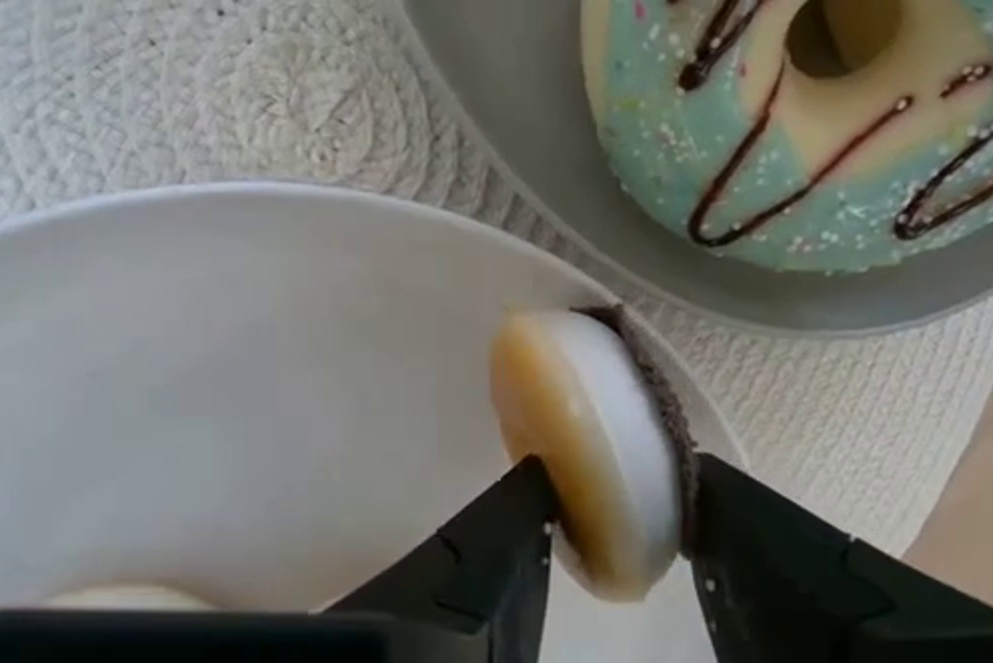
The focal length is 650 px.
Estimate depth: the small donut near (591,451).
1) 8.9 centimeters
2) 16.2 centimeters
1
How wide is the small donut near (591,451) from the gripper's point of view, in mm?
18 millimeters
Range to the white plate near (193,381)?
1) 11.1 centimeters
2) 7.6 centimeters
1
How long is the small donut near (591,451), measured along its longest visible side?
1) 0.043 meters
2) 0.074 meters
1
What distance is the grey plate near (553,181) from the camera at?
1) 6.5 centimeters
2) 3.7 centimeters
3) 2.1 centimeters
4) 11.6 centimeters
4
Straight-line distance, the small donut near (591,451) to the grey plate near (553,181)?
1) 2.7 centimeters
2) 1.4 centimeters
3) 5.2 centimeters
3
